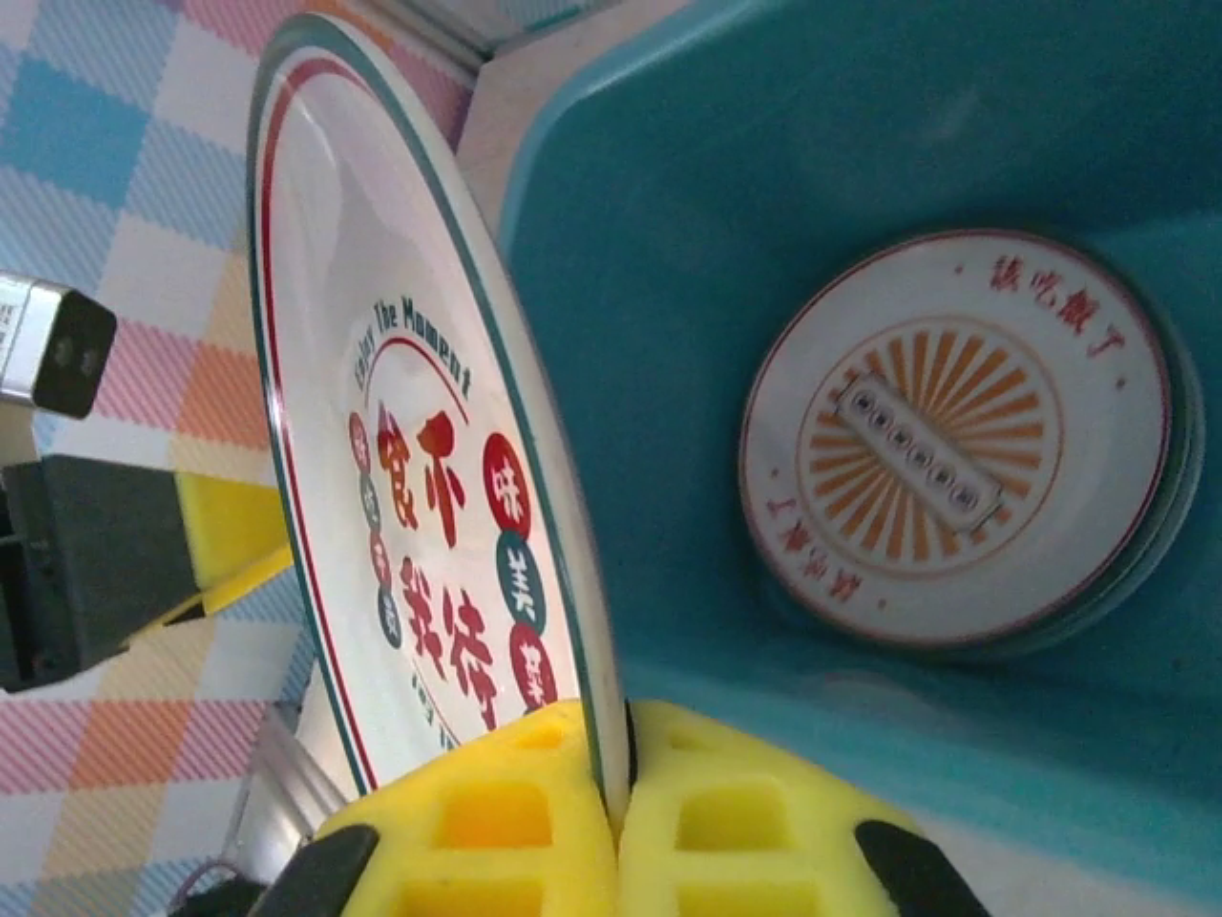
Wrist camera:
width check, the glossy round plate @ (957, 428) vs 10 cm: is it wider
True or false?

true

